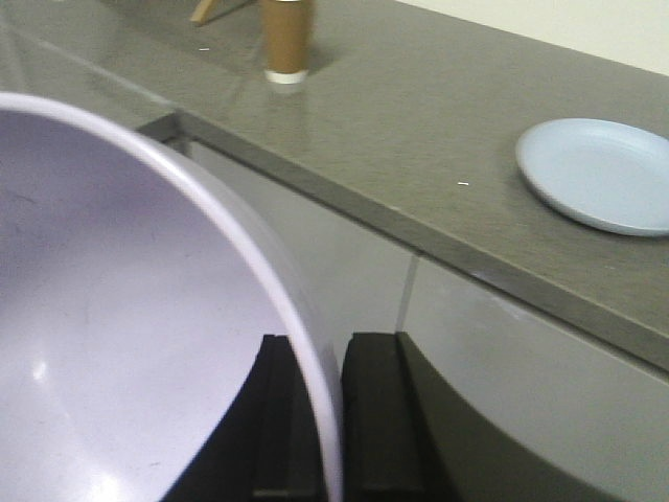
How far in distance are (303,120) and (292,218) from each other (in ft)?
0.48

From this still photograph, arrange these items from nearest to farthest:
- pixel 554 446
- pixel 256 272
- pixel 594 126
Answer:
pixel 256 272 < pixel 554 446 < pixel 594 126

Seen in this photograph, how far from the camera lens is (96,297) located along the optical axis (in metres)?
0.16

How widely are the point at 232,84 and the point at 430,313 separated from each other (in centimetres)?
47.9

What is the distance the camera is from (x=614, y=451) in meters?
0.63

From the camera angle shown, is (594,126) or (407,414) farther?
(594,126)

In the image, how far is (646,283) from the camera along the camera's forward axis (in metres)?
0.55

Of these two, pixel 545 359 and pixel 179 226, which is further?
pixel 545 359

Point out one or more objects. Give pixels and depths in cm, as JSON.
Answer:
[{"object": "pale blue plate", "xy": [601, 173], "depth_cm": 66.4}, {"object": "bowl", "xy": [127, 315], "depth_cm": 15.8}, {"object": "brown paper cup", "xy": [284, 36], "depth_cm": 78.2}]

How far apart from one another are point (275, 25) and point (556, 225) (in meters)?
0.49

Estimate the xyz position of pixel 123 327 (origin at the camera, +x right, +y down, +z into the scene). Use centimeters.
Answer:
(-6.4, 2.8, 15.9)

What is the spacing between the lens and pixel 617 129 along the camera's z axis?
0.73m

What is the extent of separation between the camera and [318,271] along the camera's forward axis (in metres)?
0.79

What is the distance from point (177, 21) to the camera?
1033mm

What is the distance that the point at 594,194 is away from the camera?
2.101 feet

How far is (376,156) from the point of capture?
0.70 meters

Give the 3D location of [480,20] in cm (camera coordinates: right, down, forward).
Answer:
(30.2, -44.6, 108.4)

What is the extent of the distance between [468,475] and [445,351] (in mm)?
672
